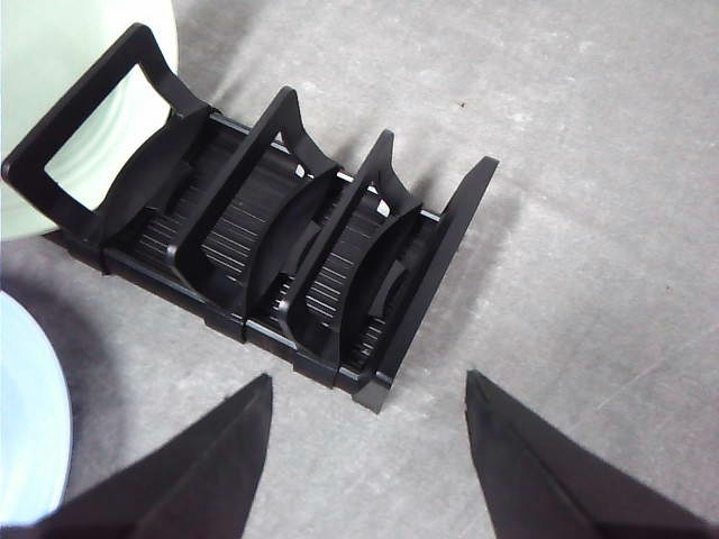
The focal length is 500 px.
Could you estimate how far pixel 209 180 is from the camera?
1.004 ft

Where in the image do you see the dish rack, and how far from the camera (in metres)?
[270,253], 0.264 metres

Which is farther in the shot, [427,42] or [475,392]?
[427,42]

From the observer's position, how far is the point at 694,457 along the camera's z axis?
0.861 feet

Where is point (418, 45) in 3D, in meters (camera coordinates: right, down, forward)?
(0.036, -0.161, 0.367)

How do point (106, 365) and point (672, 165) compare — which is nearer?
point (106, 365)

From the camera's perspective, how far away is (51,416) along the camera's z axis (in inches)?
9.42

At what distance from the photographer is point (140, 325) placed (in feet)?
0.913

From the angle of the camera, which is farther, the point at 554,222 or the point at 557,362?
the point at 554,222

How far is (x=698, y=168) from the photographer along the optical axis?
13.16 inches

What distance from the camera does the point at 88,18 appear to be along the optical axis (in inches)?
12.44

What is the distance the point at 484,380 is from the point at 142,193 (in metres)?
0.235

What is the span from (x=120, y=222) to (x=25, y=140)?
6.3 cm

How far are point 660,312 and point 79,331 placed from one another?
0.325m

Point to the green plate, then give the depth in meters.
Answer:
(36, 65), 0.315 meters

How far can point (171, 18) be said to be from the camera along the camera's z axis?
30.9cm

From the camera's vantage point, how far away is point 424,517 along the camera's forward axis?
247 mm

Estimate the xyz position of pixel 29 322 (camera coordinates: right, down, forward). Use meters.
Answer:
(-0.167, 0.027, 0.251)

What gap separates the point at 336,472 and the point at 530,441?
0.186 meters
